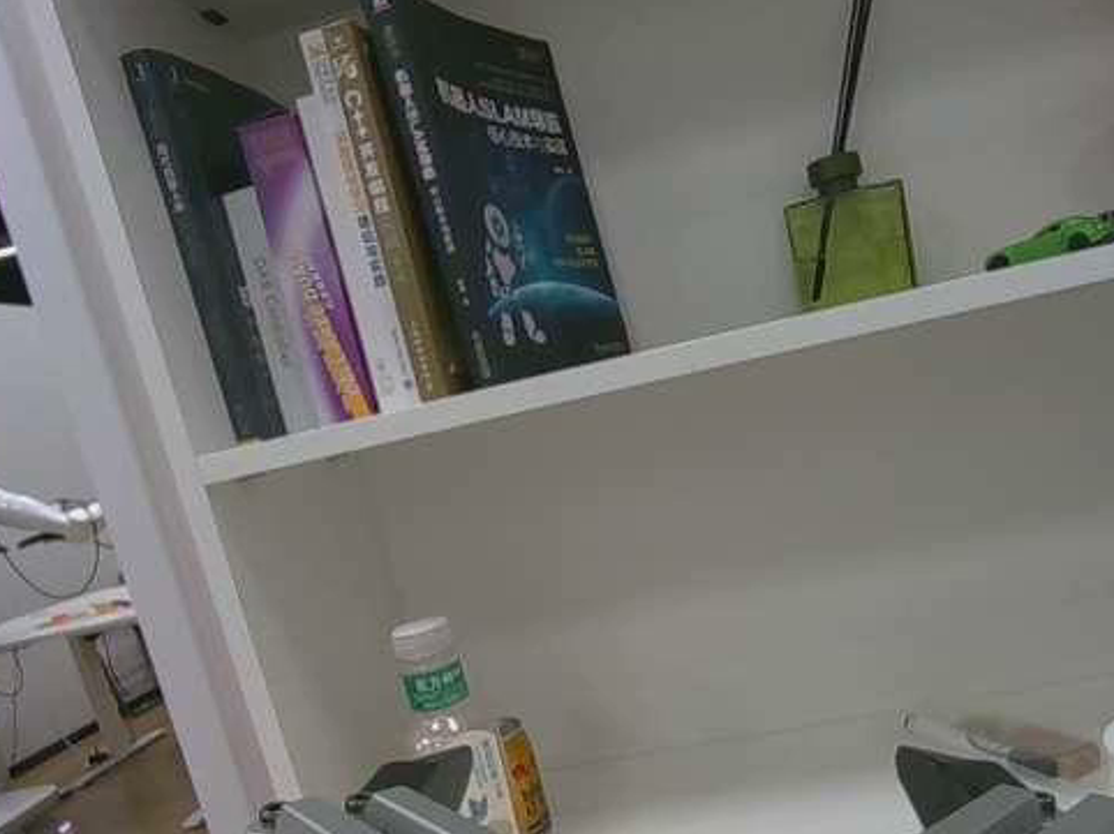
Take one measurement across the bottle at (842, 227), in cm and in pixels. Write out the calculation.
True size ≈ 8.7 cm
Edge pixels: (788, 237), (907, 217)
Size in the image = √((907 - 788)² + (237 - 217)²) = 121 px
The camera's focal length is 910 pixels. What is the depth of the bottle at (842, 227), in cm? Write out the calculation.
Depth = focal length · true size / size in the image = 910 · 8.7 / 121 = 65.4 cm
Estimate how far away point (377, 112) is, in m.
0.55
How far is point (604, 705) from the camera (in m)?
0.81
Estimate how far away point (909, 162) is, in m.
0.70
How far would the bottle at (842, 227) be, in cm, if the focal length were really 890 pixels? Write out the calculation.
Depth = focal length · true size / size in the image = 890 · 8.7 / 121 = 64.0 cm
